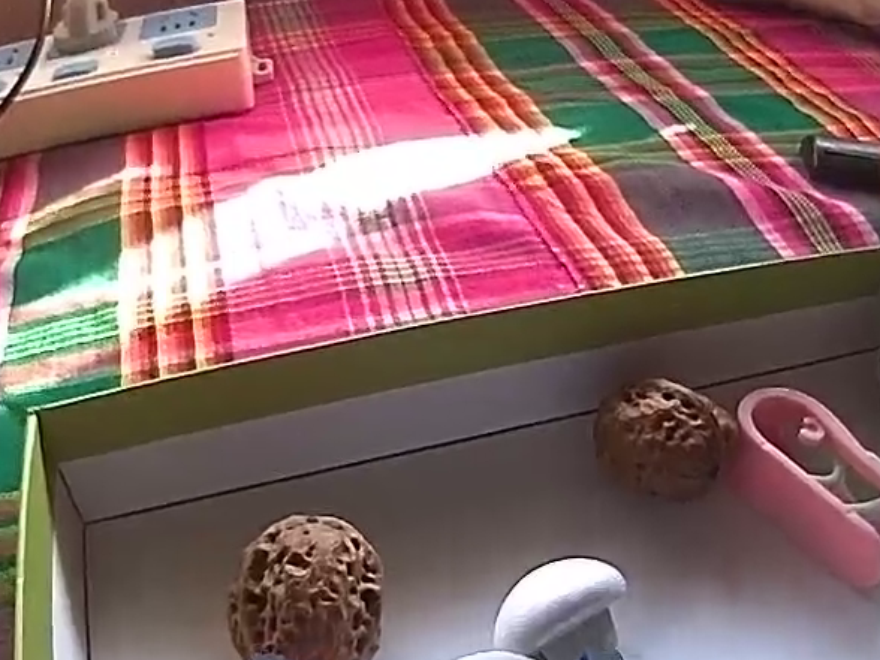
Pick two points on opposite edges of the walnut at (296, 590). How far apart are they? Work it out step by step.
Actual span ≈ 2.6 cm
Edges: (240, 570), (381, 622)
Span in pixels = √((381 − 240)² + (622 − 570)²) = 150 px
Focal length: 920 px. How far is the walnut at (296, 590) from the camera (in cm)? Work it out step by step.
Depth = focal length × actual span / span in pixels = 920 × 2.6 / 150 = 15.9 cm
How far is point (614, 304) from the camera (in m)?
0.194
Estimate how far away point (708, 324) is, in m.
0.205
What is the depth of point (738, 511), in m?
0.192
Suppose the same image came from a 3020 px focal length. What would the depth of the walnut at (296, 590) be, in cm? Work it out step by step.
Depth = focal length × actual span / span in pixels = 3020 × 2.6 / 150 = 52.3 cm
